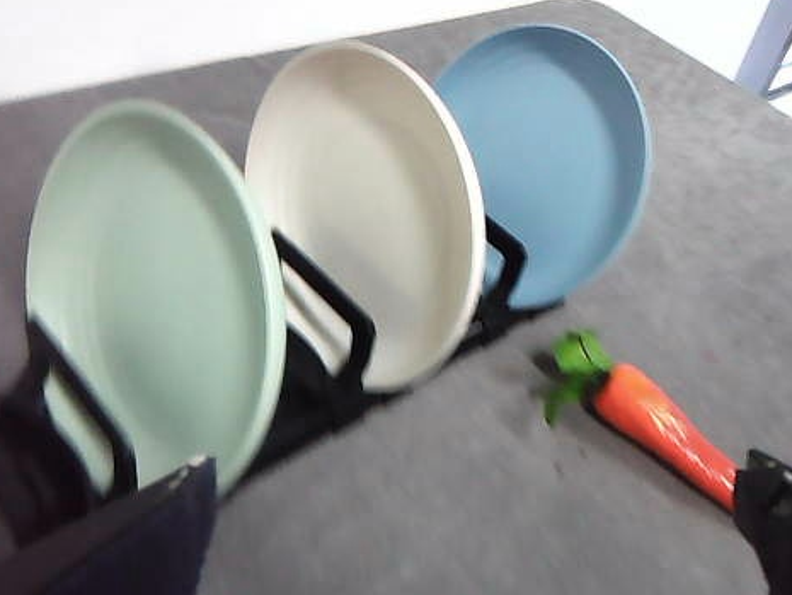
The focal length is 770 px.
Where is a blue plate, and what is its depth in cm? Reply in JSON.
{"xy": [545, 108], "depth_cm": 57.6}
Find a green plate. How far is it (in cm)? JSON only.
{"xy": [152, 266], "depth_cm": 41.8}
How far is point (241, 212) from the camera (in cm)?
35.4
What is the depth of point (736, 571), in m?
0.48
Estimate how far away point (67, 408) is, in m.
0.44
